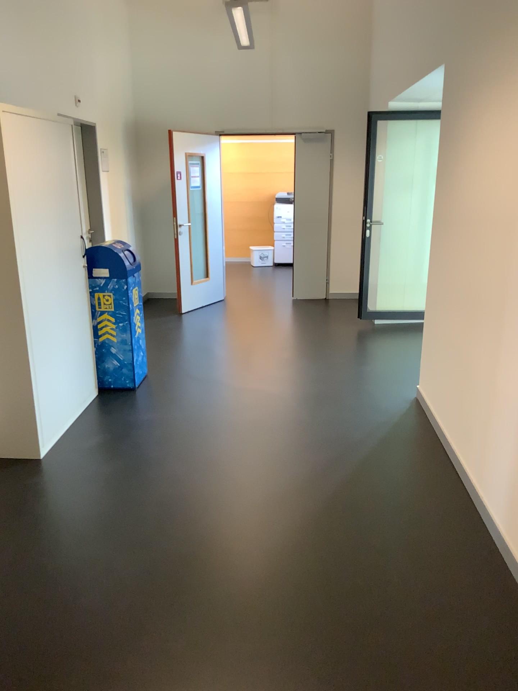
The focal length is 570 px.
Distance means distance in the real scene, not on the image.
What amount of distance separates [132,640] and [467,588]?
1275 millimetres

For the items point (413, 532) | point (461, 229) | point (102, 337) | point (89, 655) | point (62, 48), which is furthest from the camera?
point (62, 48)

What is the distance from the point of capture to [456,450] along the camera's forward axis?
9.94 ft

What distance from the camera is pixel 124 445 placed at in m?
3.43

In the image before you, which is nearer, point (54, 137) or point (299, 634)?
point (299, 634)

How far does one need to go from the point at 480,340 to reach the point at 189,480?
1.63 m

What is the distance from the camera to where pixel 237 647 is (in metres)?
1.96

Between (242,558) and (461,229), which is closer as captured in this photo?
(242,558)

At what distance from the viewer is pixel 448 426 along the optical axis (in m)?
3.19

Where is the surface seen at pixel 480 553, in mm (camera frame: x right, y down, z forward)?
(937, 893, 2439)

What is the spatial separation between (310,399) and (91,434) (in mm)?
1509

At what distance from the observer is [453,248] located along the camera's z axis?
10.5ft

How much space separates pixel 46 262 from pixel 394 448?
7.52 feet

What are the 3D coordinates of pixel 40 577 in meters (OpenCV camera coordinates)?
(-0.89, 0.95, 2.31)

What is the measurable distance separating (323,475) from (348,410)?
911 mm

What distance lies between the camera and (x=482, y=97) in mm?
2701

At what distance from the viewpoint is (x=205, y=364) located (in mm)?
4895

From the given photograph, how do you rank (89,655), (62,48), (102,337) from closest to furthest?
(89,655) → (102,337) → (62,48)

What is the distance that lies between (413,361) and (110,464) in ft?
8.98

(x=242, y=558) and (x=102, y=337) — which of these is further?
(x=102, y=337)

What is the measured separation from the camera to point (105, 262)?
160 inches

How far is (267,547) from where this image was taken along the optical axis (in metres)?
2.47

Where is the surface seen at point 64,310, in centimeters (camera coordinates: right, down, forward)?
(-124, -21, 363)
